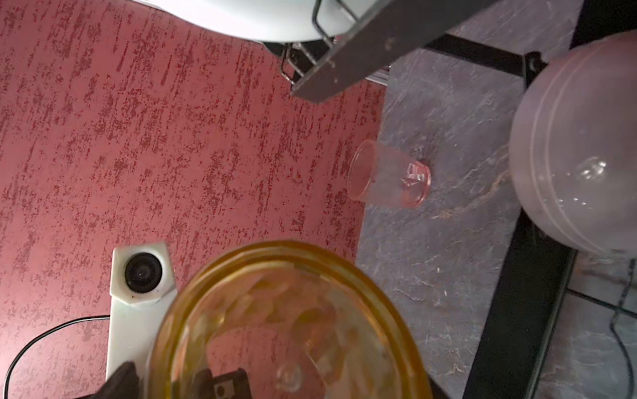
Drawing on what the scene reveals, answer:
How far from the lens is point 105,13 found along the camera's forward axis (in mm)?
598

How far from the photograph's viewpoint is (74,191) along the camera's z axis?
0.559 m

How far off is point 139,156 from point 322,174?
368mm

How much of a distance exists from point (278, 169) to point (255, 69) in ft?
0.672

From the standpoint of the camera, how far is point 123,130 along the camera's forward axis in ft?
1.950

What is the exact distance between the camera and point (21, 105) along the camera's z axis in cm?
53.9

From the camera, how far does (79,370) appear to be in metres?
0.546

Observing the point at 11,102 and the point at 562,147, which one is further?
the point at 11,102

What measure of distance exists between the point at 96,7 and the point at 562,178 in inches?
30.23

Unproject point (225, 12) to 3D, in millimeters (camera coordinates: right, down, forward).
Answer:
(-34, -63, 116)

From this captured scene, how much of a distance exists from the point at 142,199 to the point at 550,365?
60.4 centimetres

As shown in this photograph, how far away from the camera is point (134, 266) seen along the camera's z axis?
18.5 centimetres

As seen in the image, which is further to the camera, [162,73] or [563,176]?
[162,73]

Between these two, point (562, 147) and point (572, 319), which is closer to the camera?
point (562, 147)

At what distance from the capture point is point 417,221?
1.656 ft

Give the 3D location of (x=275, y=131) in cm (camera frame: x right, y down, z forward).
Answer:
(-9.2, -13.2, 69.2)

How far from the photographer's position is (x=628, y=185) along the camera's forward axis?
175 millimetres
